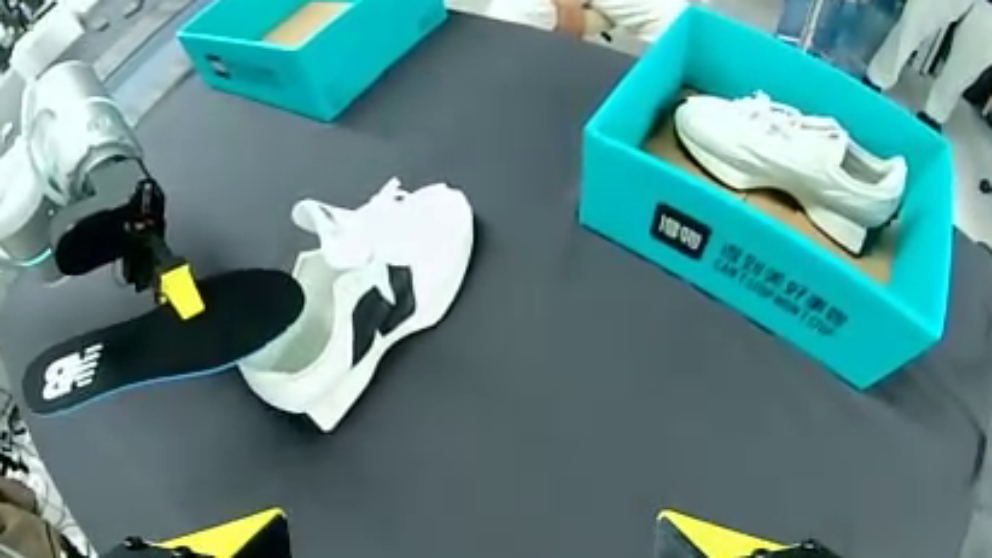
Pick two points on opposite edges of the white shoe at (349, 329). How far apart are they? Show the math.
Actual size ≈ 25.2 cm
Endpoints: (317, 423), (399, 183)
Size in the image = sqrt((399 - 317)^2 + (423 - 183)^2) = 254 px
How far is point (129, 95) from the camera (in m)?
0.87
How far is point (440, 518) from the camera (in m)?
0.44
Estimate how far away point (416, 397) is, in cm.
48.7
